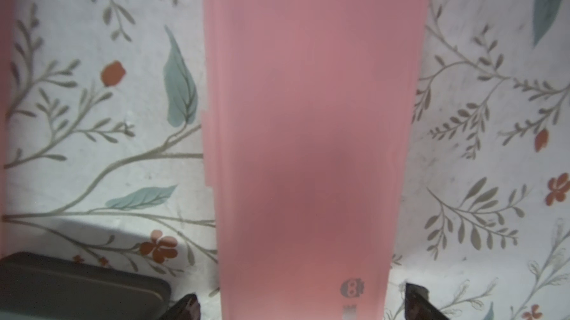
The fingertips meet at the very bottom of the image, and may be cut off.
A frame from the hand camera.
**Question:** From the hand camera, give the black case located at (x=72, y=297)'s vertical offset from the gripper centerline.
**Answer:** 0.6 inches up

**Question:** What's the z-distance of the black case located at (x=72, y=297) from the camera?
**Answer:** 3.3 inches

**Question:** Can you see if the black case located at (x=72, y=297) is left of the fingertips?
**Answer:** Yes

